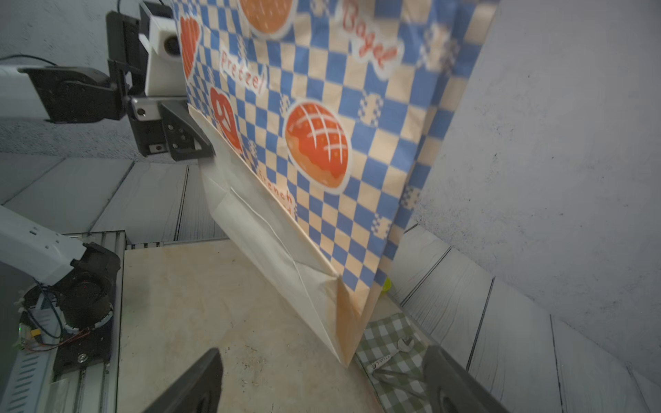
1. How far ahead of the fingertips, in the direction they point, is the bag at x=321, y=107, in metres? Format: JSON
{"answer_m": 0.067}
